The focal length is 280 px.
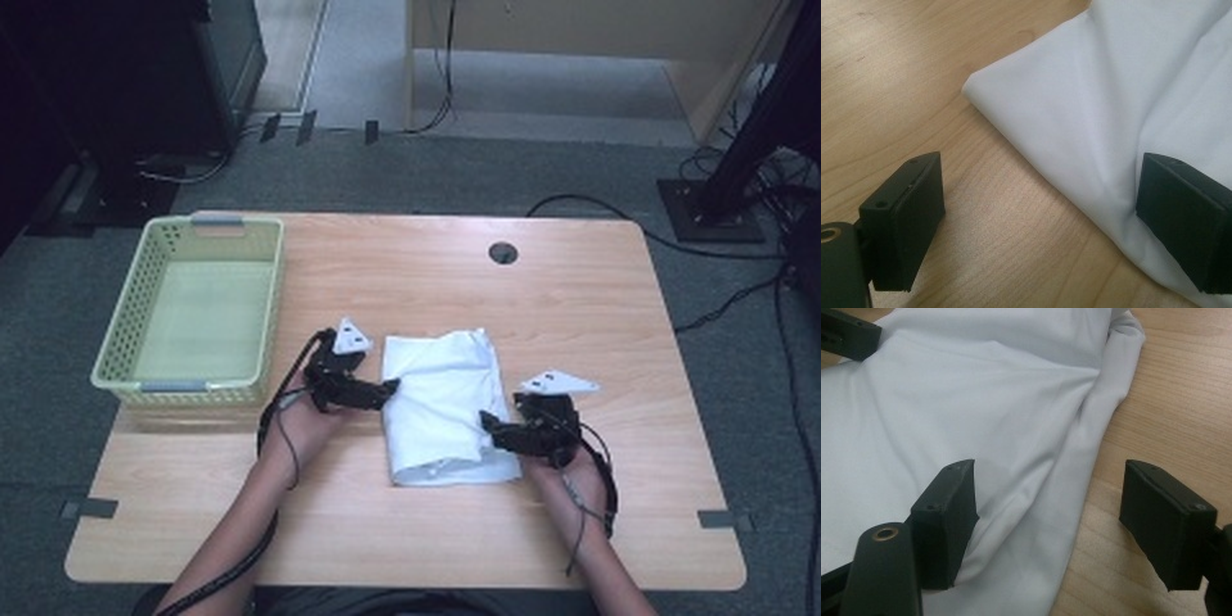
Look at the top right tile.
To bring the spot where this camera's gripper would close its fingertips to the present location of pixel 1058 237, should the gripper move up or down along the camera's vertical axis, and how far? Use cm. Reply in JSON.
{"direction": "down", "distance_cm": 2.2}

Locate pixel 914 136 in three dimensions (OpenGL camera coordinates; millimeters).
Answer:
(-48, 7, -117)

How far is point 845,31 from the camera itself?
0.485 ft

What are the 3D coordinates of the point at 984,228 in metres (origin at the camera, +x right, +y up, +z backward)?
(-0.015, -0.027, -0.099)

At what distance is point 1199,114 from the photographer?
10.2 centimetres

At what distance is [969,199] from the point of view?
4.11 inches

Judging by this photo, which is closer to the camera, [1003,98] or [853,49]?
[1003,98]

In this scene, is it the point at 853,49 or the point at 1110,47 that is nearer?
the point at 1110,47

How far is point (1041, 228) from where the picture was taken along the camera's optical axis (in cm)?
10.1

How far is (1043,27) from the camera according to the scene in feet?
0.514

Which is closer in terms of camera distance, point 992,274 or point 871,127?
point 992,274

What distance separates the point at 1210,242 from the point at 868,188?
110mm

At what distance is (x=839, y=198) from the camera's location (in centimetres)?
10.2

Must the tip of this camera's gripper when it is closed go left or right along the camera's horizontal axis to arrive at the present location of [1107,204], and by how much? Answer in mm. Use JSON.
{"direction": "right", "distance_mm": 20}

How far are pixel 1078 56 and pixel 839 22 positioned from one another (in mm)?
137

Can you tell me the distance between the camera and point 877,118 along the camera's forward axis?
12.1 centimetres

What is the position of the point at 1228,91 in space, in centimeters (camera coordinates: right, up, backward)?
(7.7, 2.4, -10.9)

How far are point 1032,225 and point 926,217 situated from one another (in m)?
0.039

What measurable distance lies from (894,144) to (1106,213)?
0.288 feet

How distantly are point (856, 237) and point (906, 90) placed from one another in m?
0.087

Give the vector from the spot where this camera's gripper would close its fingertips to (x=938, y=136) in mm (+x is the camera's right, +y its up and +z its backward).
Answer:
(-43, 15, -4)

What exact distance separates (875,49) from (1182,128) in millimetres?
148

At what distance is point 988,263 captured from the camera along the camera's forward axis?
9.4 centimetres

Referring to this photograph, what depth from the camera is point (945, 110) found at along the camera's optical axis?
125mm

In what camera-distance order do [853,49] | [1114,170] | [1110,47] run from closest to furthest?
[1114,170] → [1110,47] → [853,49]

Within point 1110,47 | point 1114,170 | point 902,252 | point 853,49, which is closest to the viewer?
point 902,252

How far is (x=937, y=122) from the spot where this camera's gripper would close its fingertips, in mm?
50
